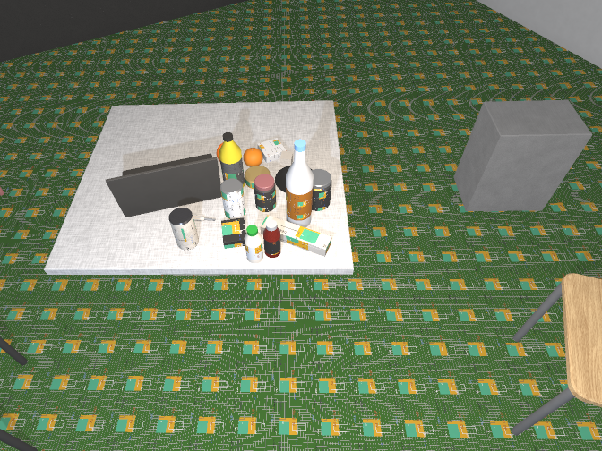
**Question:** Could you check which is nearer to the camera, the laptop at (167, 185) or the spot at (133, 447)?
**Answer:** The closer one is the laptop at (167, 185).

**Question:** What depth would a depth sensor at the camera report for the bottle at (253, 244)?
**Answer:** 1.18 meters, roughly.

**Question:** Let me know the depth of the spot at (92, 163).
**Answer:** 1.50 meters from the camera.

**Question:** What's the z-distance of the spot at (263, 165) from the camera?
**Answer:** I'd estimate 1.50 meters.

